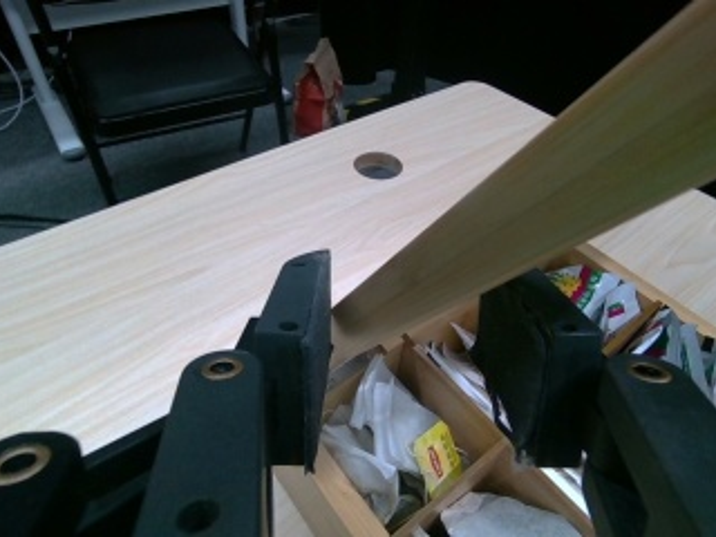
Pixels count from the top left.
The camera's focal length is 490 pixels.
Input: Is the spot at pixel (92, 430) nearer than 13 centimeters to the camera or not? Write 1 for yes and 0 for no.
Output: 0
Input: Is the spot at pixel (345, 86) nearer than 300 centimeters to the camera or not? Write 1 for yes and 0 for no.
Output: 1
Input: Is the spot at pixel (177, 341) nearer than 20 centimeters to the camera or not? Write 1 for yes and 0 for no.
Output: 0
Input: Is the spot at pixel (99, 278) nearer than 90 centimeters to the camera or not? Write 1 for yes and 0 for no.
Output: 1
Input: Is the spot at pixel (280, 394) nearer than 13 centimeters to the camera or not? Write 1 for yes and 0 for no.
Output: 1
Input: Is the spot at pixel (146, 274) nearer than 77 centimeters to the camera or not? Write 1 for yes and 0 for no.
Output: 1
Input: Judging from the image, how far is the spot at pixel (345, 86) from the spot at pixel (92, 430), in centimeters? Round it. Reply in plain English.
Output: Best guess: 177 centimeters.
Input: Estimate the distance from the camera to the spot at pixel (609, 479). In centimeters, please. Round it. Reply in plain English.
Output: 7 centimeters.
